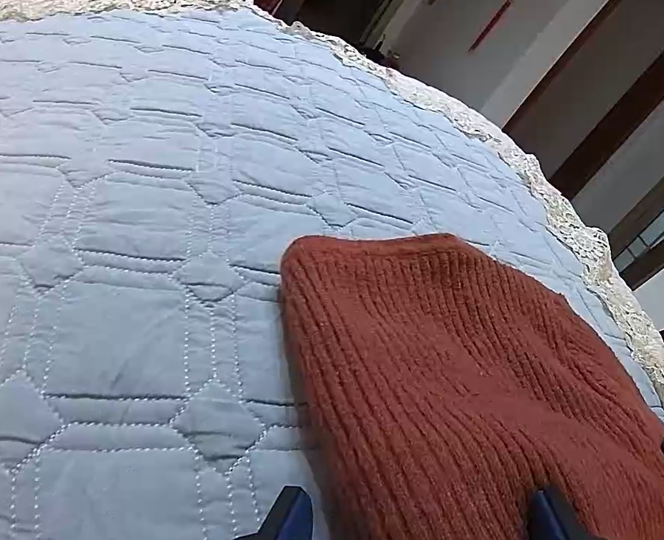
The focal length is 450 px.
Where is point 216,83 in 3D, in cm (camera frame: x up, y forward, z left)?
(13.1, 29.1, 8.3)

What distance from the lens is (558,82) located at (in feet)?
7.432

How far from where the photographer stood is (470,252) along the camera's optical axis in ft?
0.624

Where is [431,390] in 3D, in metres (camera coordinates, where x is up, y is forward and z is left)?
(-0.035, 0.127, -0.029)

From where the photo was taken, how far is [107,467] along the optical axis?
101 millimetres

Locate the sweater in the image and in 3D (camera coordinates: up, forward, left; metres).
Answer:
(462,400), at (-0.038, 0.126, -0.038)

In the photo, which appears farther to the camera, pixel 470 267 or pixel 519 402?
pixel 470 267

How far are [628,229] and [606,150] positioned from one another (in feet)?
1.776

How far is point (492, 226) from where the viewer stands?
30.8cm

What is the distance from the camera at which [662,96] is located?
213.2 cm

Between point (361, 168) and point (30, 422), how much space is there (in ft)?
0.755

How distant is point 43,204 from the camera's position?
0.158 m

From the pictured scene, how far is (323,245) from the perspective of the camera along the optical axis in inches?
6.88

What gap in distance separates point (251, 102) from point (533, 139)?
8.947ft

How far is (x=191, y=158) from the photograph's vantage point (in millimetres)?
216

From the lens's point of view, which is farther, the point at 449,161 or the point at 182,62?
the point at 449,161

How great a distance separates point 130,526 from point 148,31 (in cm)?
37.3

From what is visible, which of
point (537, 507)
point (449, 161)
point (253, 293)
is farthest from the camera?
point (449, 161)
